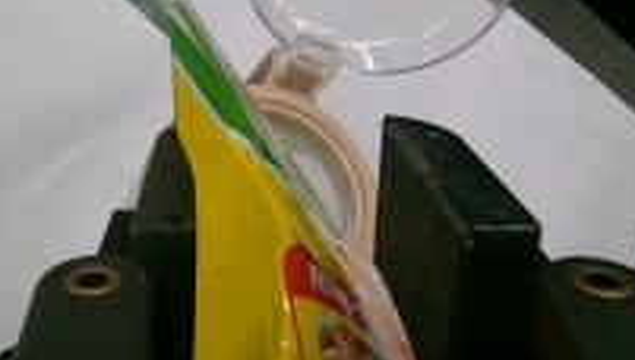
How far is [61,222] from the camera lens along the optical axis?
28.1 cm

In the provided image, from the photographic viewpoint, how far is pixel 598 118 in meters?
0.451

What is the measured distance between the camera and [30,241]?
0.273 metres

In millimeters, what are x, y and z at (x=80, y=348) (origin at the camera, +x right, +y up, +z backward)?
(-22, -15, -61)

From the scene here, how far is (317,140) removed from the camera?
9.56 inches

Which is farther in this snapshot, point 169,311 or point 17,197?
point 17,197

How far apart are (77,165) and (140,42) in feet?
0.243

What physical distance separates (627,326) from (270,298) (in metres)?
0.035

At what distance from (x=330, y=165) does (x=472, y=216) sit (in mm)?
166

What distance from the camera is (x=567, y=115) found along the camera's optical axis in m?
0.440

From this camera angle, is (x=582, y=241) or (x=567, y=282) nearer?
(x=567, y=282)

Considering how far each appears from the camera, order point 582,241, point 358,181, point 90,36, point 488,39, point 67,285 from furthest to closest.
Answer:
point 488,39 → point 582,241 → point 90,36 → point 358,181 → point 67,285

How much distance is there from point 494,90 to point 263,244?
1.203 ft

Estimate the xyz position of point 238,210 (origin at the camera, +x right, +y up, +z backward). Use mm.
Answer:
(-10, -4, -81)

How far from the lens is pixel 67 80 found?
30.6 centimetres

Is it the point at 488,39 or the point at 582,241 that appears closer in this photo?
the point at 582,241

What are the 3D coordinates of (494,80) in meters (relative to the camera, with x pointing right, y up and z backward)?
(0.104, 0.060, -0.426)

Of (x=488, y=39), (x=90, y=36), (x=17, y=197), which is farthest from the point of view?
(x=488, y=39)

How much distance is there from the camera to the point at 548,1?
55.94 inches

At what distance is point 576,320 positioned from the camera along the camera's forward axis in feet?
0.233

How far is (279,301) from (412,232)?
0.027 meters

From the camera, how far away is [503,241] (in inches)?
3.10
